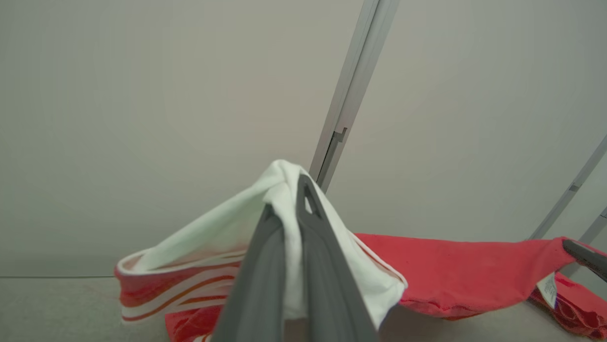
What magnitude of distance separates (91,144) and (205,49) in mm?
226

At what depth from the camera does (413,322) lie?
29.7 cm

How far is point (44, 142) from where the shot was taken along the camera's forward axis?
1.094 ft

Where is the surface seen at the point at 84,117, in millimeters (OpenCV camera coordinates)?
(-317, -77, 334)

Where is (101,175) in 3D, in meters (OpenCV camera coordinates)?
(-0.326, 0.007, 0.377)

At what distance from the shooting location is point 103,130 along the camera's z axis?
0.35 meters

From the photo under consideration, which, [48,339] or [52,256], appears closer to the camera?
[48,339]

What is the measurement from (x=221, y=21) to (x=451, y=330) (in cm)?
50.6

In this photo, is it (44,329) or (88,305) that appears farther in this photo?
(88,305)

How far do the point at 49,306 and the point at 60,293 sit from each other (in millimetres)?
16

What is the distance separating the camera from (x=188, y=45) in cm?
33.0

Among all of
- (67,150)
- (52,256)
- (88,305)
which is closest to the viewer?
(88,305)

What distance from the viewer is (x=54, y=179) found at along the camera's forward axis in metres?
0.36

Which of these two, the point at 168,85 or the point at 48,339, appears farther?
the point at 168,85

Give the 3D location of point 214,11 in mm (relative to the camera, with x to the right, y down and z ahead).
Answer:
(-121, -218, 318)

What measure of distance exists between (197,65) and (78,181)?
0.881 ft

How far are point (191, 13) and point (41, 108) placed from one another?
251 mm

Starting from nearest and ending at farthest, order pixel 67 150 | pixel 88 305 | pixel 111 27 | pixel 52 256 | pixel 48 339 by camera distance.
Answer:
pixel 48 339 < pixel 88 305 < pixel 111 27 < pixel 67 150 < pixel 52 256

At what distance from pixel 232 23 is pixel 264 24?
0.04 metres

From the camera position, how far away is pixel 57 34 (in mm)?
279

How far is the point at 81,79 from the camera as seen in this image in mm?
312

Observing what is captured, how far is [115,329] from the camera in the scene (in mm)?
202

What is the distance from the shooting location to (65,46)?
288 mm
